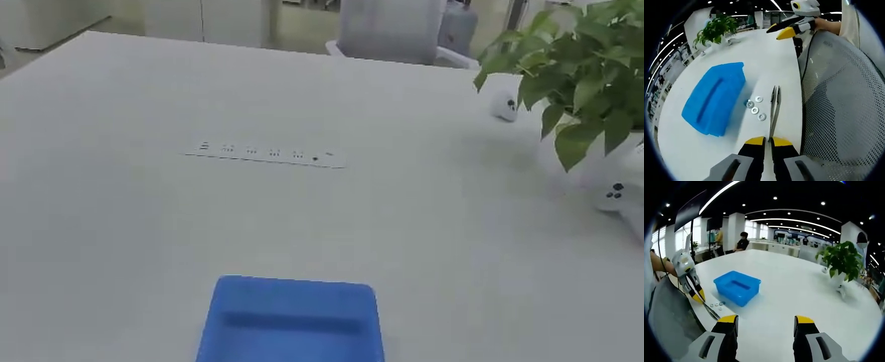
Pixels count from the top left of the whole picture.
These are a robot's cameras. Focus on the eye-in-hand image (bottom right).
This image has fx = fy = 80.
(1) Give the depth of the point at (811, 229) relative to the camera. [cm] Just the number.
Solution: 403.0
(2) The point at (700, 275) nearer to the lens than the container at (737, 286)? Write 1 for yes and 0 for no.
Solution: 0
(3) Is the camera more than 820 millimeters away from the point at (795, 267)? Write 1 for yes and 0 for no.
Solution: 0
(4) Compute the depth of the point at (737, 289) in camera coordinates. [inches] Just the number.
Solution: 12.9
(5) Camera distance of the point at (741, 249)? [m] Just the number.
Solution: 2.089
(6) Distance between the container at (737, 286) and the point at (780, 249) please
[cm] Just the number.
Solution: 266.2
